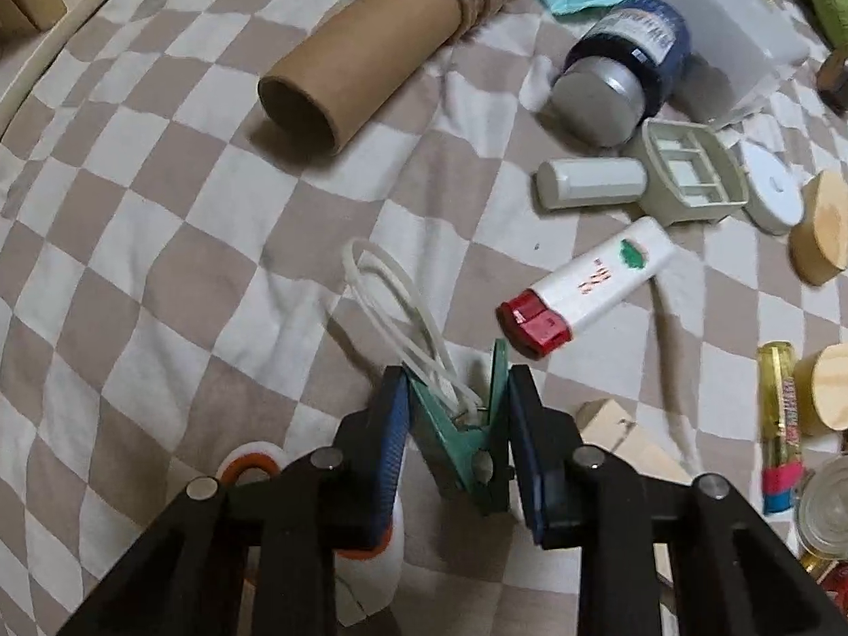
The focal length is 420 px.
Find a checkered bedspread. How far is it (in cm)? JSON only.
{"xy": [152, 249], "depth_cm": 13.0}
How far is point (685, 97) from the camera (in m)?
0.203
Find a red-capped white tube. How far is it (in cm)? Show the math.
Position in the image: (584, 287)
Opposite edges: (571, 261), (603, 313)
Apparent size = sqrt((603 - 571)^2 + (313 - 261)^2) = 61 px
True size ≈ 2.3 cm
Depth = focal length * true size / apparent size = 420 * 2.3 / 61 = 15.8 cm
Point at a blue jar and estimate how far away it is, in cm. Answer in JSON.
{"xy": [628, 66], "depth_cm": 15.4}
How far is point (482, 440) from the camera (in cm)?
10.9
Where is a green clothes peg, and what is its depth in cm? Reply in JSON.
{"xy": [461, 436], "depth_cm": 11.0}
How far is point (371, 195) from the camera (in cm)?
15.2
